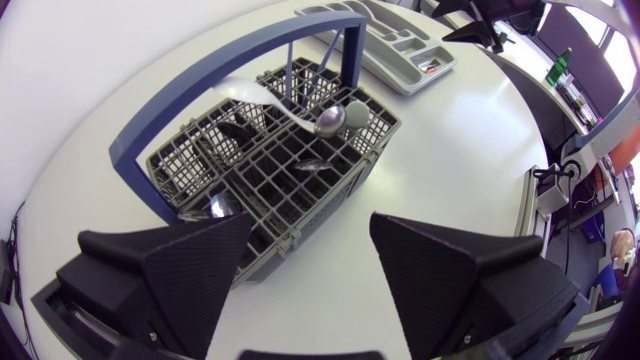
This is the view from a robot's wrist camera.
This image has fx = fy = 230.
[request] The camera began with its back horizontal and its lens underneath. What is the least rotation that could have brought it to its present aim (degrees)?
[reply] 26
